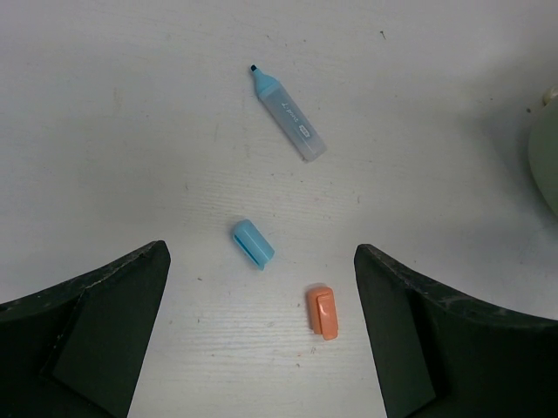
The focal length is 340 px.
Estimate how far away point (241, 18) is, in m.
0.320
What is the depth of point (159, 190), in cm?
29.4
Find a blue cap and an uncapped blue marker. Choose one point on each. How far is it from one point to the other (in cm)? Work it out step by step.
Blue cap: pixel (251, 242), depth ~ 29.3 cm
Uncapped blue marker: pixel (288, 113), depth ~ 31.5 cm
Offset across the image ~ 12.1 cm
Depth offset = 31.5 - 29.3 = 2.2 cm
Total distance = sqrt(offset across the image**2 + depth offset**2) = sqrt(12.1**2 + 2.2**2) = 12.3 cm
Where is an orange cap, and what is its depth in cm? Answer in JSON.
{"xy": [323, 311], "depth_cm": 31.2}
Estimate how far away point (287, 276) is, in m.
0.318
